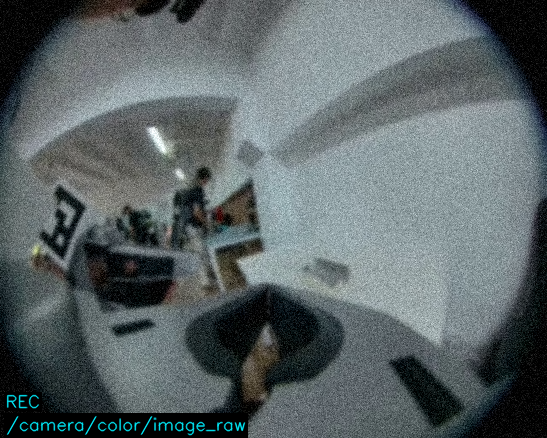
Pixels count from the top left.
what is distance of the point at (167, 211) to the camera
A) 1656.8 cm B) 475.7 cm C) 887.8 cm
B) 475.7 cm
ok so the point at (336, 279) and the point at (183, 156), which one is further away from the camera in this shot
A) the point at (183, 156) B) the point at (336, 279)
A) the point at (183, 156)
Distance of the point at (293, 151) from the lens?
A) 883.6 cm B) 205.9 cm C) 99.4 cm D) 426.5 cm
C) 99.4 cm
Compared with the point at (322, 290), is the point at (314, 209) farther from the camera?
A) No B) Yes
B) Yes
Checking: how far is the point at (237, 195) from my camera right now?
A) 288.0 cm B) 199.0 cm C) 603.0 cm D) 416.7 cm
A) 288.0 cm
